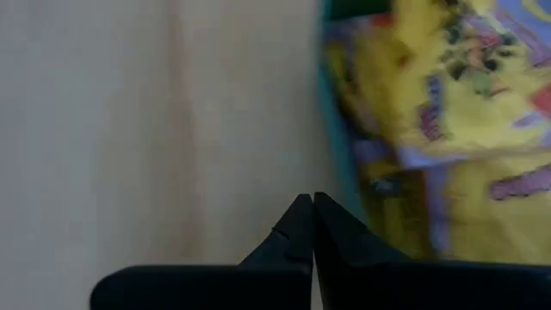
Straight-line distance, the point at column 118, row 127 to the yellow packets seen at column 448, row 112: 14.2 cm.
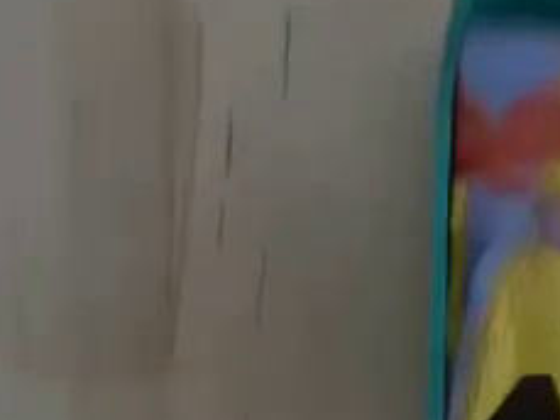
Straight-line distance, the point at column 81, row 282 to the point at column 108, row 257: 0.7 cm.
